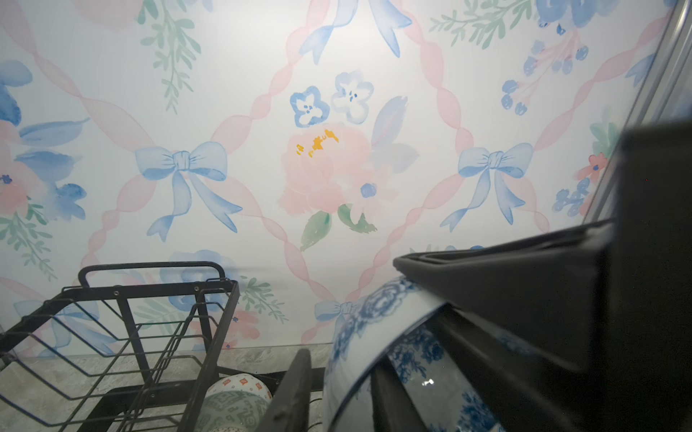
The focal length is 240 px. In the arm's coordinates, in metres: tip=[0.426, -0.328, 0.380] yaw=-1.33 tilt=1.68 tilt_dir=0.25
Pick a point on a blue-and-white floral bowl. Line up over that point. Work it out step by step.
Blue-and-white floral bowl: pixel (385, 327)
Spot straight below the gripper: (338, 362)
Error right in the image ≈ 0.017 m
Error up in the image ≈ 0.001 m
Image right, in the arm's axes = (cos(yaw), sin(yaw)) = (cos(-1.33), sin(-1.33)) = (0.238, -0.971)
Image up, in the arm's axes = (-sin(yaw), cos(yaw)) = (0.971, 0.238)
Move = error right × image right + error up × image up = 0.017 × (0.238, -0.971) + 0.001 × (0.971, 0.238) = (0.005, -0.016) m
Target = tip + move = (0.426, -0.328) + (0.005, -0.016) = (0.431, -0.344) m
Distance to move = √(0.005² + (-0.016)²) = 0.017 m
Lined up before the move (within 0.02 m)? 0.017 < 0.02, so yes
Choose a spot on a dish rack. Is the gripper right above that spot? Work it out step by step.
Dish rack: pixel (133, 342)
Spot straight below the gripper: (338, 362)
Error right in the image ≈ -0.278 m
Error up in the image ≈ 0.198 m
Image right, in the arm's axes = (cos(yaw), sin(yaw)) = (cos(-1.33), sin(-1.33)) = (0.238, -0.971)
Image up, in the arm's axes = (-sin(yaw), cos(yaw)) = (0.971, 0.238)
Move = error right × image right + error up × image up = -0.278 × (0.238, -0.971) + 0.198 × (0.971, 0.238) = (0.126, 0.317) m
Target = tip + move = (0.426, -0.328) + (0.126, 0.317) = (0.552, -0.011) m
Distance to move = √(0.126² + 0.317²) = 0.341 m
Lined up (within 0.02 m)? 0.341 ≥ 0.02, so no
